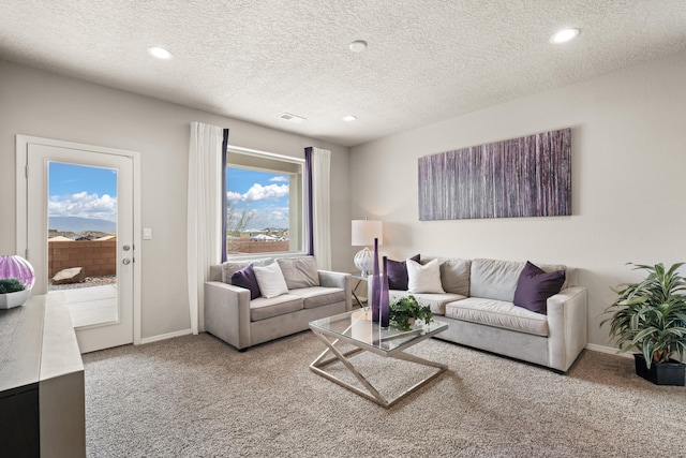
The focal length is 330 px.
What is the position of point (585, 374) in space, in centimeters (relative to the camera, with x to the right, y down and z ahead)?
(194, 116, 261)

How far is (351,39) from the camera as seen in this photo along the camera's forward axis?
2488 mm

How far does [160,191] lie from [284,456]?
3002mm

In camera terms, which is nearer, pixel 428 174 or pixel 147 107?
pixel 147 107

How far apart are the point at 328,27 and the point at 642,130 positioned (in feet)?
9.43

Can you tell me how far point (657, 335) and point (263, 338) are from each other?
328cm

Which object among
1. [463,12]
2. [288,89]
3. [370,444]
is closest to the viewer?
[370,444]

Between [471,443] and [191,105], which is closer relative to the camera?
[471,443]

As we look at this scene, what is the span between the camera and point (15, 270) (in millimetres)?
2047

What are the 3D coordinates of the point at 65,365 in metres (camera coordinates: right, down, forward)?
(-0.79, 0.39, 0.93)

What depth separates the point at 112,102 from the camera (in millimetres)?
3273

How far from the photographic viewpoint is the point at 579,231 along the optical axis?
3.24m

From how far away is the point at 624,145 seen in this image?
9.82 ft

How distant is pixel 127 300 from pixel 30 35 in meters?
2.36

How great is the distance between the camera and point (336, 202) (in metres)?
5.42

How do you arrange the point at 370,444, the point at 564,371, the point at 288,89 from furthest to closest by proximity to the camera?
1. the point at 288,89
2. the point at 564,371
3. the point at 370,444

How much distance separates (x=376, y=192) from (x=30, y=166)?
13.1 ft

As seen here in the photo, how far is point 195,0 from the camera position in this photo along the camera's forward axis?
6.77 ft

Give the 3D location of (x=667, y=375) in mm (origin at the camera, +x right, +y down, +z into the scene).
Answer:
(2386, 1081, 2406)

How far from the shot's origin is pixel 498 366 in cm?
279

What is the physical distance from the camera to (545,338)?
2693 mm

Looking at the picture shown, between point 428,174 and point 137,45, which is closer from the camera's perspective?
point 137,45

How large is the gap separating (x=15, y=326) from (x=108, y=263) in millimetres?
1978
